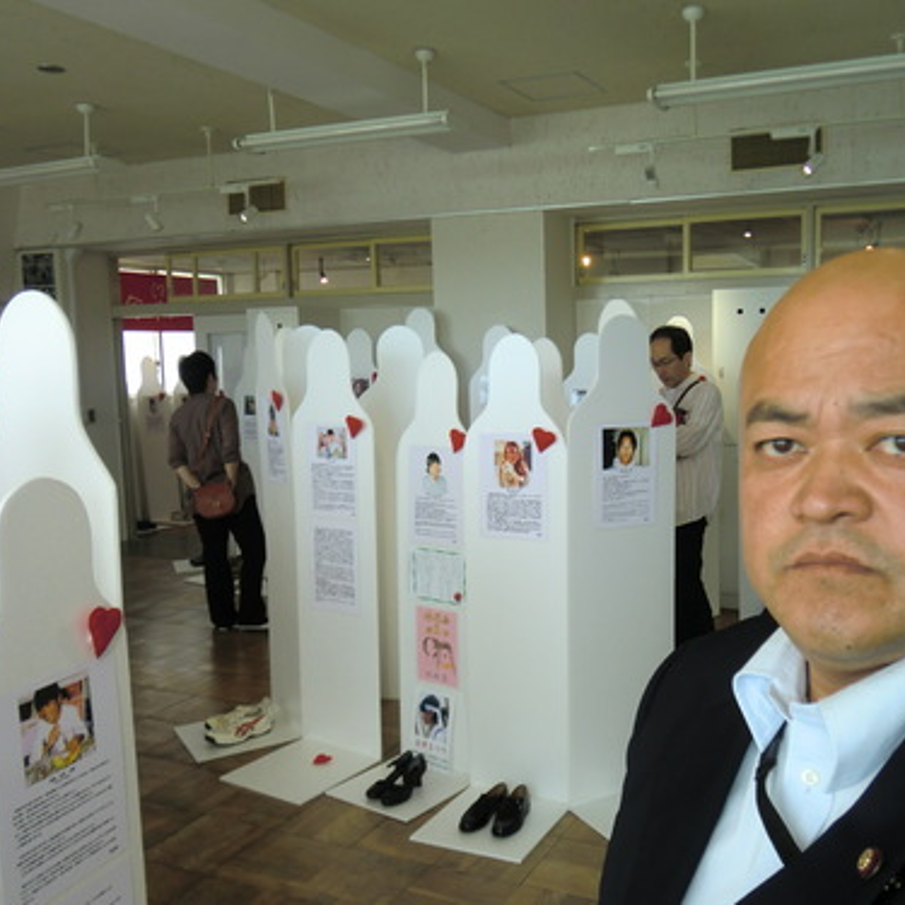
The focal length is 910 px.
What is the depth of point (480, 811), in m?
3.014
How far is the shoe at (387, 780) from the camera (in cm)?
326.0
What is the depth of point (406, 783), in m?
3.176
